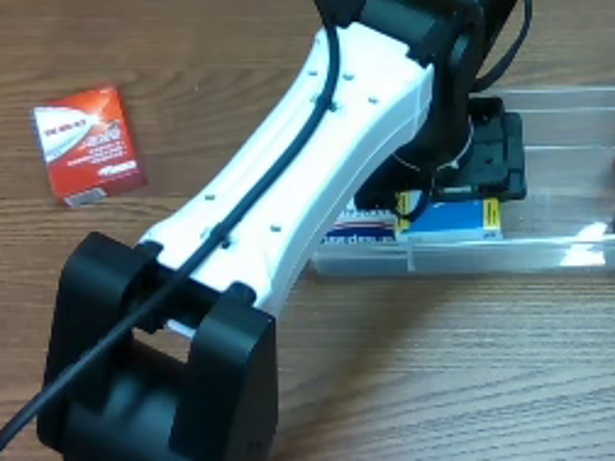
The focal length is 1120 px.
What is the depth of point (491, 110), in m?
0.77
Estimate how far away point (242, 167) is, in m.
0.51
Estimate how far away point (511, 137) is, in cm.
78.3
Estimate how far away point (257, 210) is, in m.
0.50
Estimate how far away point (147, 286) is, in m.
0.49
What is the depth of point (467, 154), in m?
0.75
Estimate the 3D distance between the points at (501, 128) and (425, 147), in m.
0.07
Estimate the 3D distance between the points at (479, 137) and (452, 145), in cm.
5.2
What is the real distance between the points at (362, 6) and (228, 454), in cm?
24.2
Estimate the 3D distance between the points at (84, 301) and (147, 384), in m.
0.06
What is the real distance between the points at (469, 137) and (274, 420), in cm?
27.3
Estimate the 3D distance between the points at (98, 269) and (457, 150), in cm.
30.6
